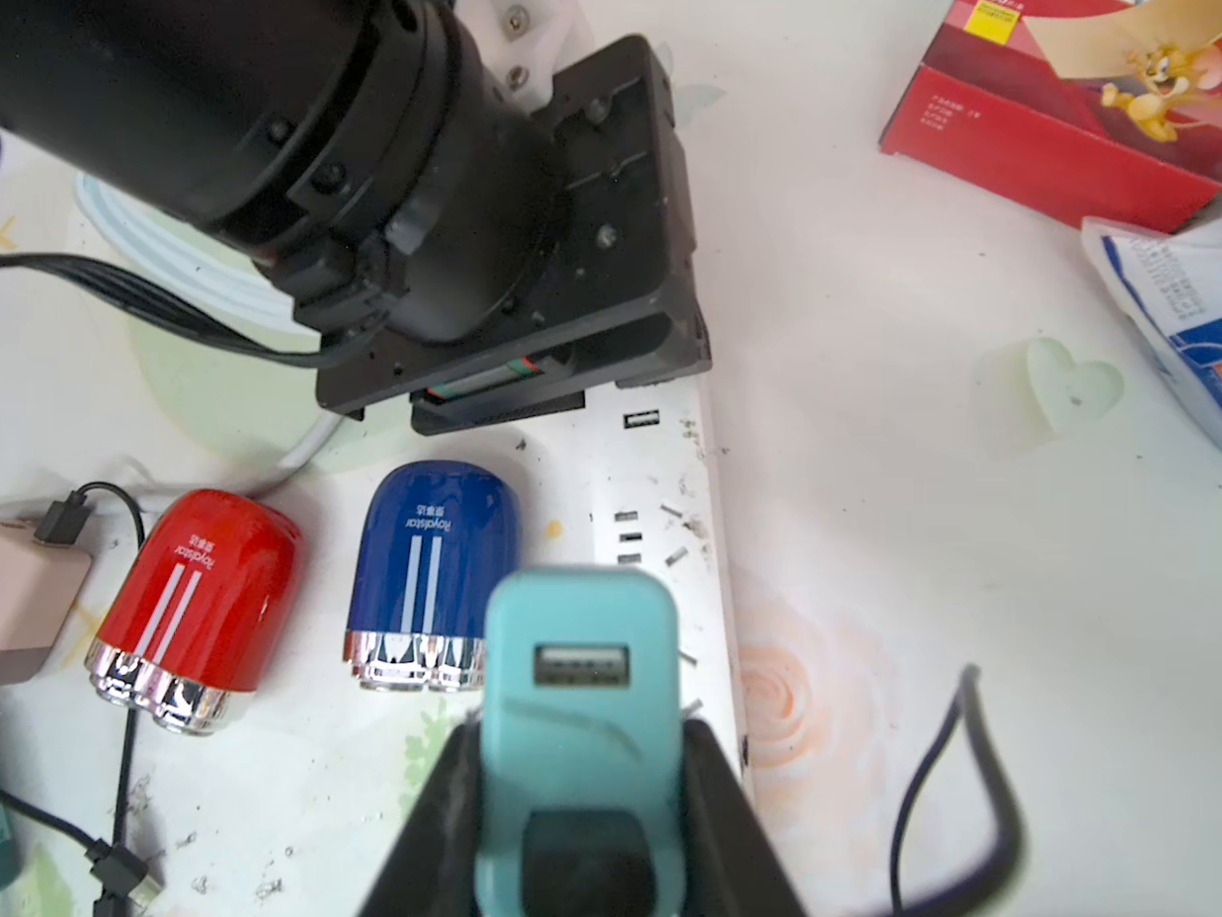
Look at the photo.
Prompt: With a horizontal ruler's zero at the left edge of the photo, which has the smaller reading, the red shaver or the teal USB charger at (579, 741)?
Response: the red shaver

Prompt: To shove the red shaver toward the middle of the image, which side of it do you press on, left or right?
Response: left

